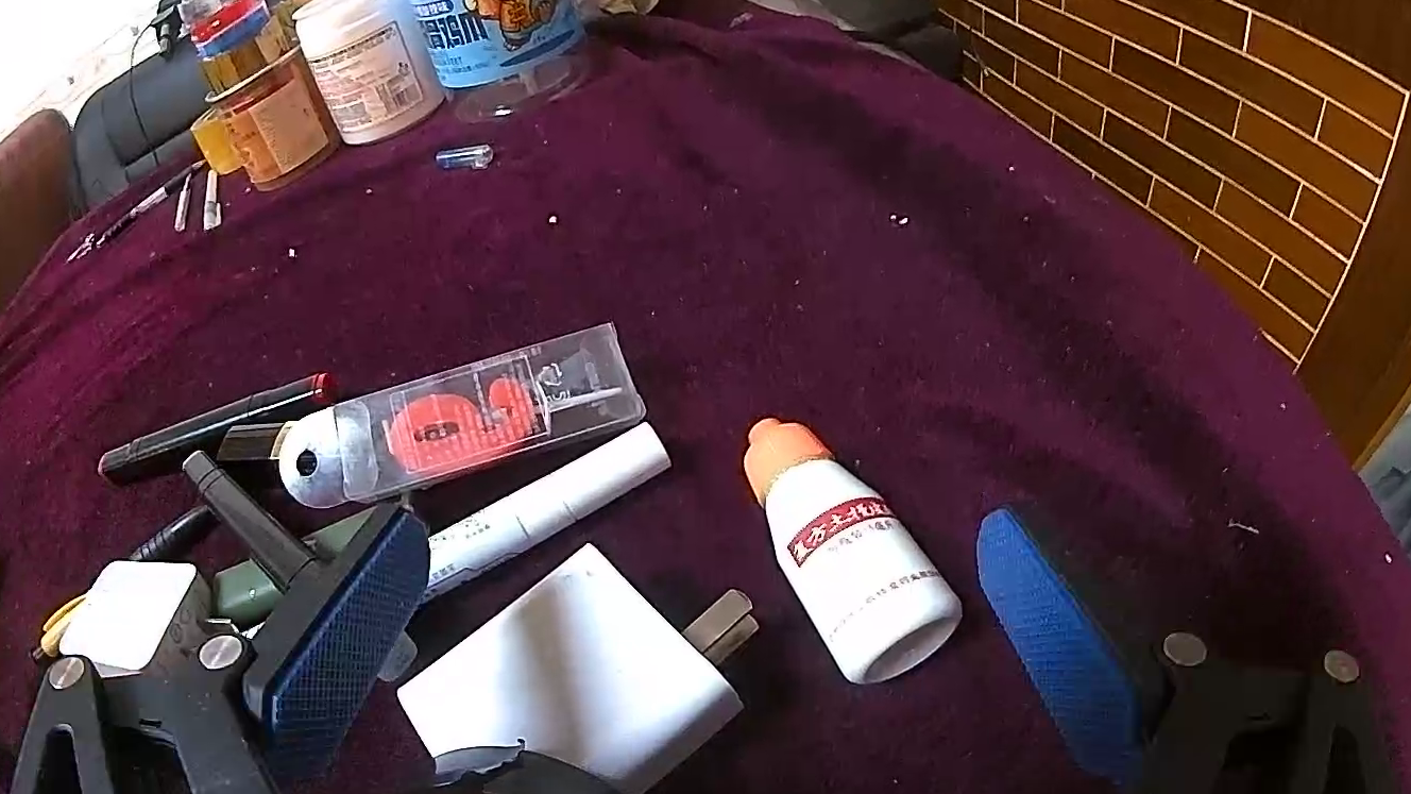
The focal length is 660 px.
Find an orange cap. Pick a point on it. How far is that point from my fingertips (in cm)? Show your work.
Where the fingertips would meet: at (706, 501), depth ≈ 12.9 cm
Orange cap: at (786, 456), depth ≈ 14.8 cm
Ahead = object depth - fingertip depth = 14.8 - 12.9 = 1.9 cm
Right of the fingertips ≈ 1.9 cm
Down from the fingertips ≈ -0.5 cm
Distance = √(ahead² + right² + down²) = √(1.9² + 1.9² + (-0.5)²) = 2.7 cm
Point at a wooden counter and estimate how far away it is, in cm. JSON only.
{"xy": [1213, 69], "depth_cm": 51.8}
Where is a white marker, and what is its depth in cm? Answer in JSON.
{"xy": [565, 500], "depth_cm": 15.9}
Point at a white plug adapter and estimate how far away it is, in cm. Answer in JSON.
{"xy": [576, 675], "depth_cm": 10.7}
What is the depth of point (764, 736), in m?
0.117
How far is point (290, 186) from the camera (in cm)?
37.9
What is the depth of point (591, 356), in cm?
18.0
